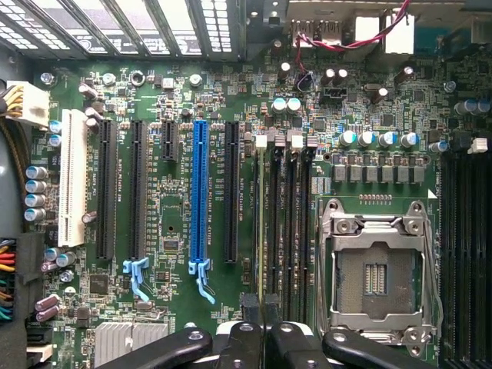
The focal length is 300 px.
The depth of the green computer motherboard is 19cm.
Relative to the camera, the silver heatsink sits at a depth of 19cm.
